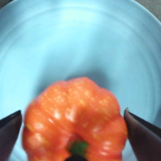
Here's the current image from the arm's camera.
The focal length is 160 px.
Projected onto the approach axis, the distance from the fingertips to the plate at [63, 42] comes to 5.3 centimeters.
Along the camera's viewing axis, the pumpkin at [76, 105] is 10.7 centimeters out.
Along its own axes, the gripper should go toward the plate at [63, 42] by 1.0 centimeters to the left and 5.3 centimeters up.
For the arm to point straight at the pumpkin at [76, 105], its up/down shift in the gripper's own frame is 2.0 centimeters up.
